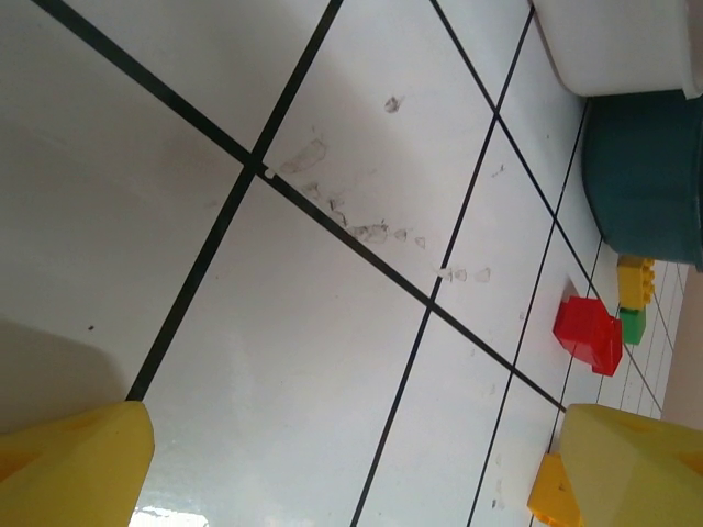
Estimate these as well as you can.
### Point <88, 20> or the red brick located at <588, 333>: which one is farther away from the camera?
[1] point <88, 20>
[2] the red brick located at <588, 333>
2

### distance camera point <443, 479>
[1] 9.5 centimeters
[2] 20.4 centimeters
2

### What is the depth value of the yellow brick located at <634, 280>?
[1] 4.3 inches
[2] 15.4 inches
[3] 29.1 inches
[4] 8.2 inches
2

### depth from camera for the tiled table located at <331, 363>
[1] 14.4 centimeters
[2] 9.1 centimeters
1

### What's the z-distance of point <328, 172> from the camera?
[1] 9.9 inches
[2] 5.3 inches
2

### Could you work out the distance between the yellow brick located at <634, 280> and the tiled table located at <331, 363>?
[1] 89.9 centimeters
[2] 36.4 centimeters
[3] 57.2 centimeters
2

